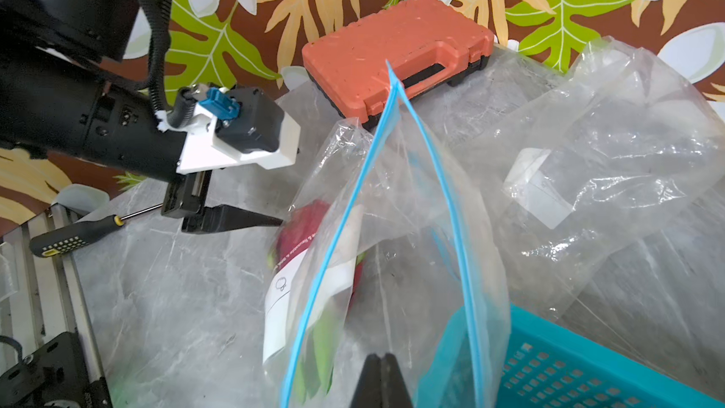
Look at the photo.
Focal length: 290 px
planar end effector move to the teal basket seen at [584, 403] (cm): 14.8 right, 12.2 down
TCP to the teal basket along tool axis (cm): 6.4
